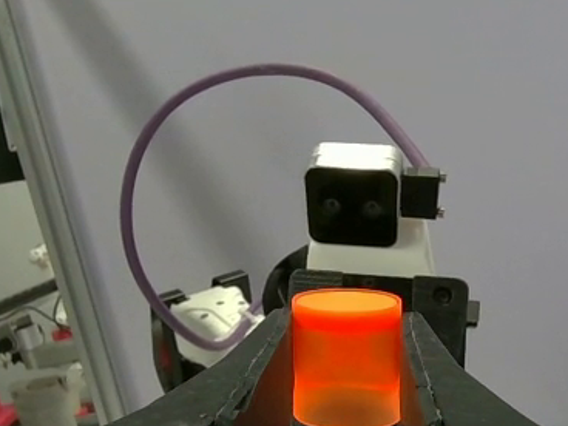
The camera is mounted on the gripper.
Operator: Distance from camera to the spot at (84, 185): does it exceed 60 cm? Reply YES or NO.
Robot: YES.
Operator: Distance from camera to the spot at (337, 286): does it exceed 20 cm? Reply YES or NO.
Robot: YES.
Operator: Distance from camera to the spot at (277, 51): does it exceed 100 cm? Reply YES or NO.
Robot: NO.
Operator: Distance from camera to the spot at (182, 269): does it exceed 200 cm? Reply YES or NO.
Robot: NO.
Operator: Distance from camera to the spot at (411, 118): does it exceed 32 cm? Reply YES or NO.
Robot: YES.
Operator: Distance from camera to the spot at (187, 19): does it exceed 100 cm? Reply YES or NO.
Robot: NO.
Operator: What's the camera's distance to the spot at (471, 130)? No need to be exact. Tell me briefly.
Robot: From where the picture was taken, the spot at (471, 130) is about 73 cm away.
